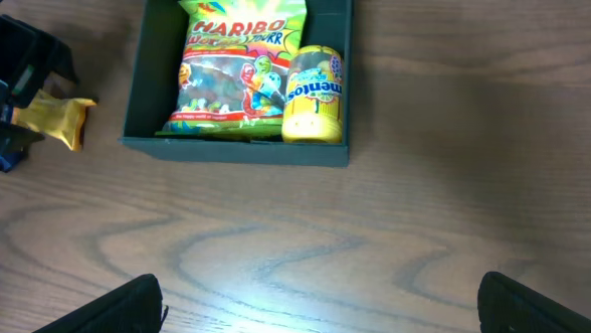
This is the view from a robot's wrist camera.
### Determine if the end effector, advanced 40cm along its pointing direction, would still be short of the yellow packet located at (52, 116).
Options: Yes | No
No

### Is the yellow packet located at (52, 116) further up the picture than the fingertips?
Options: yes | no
yes

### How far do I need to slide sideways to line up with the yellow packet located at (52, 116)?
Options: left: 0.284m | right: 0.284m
left: 0.284m

